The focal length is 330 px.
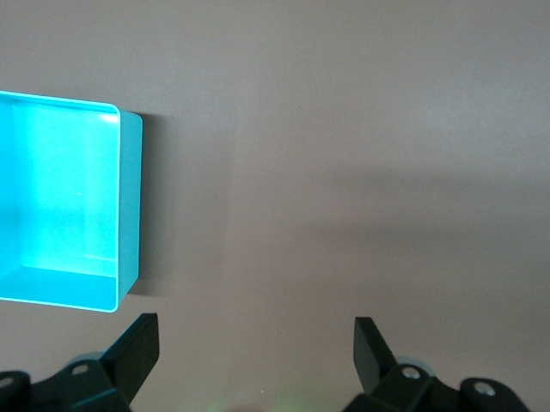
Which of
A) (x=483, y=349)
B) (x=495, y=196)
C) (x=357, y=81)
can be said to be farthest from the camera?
(x=483, y=349)

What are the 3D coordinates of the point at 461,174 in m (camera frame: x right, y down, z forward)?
(0.315, -0.060, 0.569)

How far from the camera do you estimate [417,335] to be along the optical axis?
2.081 ft

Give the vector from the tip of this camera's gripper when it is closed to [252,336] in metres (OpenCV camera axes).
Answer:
(-0.039, 0.184, 0.478)

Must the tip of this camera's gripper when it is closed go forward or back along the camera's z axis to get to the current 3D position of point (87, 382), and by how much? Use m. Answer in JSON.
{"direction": "back", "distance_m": 0.064}

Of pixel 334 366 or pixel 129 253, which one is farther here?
pixel 334 366

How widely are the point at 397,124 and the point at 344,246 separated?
22.9cm

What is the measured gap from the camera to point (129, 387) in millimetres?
123

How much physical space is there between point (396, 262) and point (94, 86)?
1.984ft

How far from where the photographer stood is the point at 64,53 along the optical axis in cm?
53.9

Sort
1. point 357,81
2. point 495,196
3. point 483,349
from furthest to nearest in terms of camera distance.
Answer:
point 483,349, point 495,196, point 357,81

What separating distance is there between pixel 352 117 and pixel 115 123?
39.9 cm

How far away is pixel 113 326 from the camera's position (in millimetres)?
643

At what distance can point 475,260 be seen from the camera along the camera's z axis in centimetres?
60.1

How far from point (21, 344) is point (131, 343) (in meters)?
0.730

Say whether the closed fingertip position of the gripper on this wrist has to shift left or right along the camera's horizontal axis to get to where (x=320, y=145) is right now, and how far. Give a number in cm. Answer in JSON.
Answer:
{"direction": "right", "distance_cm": 8.3}

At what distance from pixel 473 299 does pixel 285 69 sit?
1.763 ft

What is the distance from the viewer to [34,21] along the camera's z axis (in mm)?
530

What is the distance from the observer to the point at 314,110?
21.69 inches

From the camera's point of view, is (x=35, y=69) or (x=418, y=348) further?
(x=418, y=348)

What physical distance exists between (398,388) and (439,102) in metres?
0.553

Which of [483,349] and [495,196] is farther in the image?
[483,349]

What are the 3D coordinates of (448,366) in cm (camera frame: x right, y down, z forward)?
(33.4, 30.7, 64.7)

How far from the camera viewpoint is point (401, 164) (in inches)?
22.33

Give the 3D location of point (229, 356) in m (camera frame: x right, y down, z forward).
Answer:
(-0.094, 0.289, 0.652)

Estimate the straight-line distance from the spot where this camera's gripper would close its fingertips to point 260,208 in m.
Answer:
0.428

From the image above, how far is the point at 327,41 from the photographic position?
0.528 metres
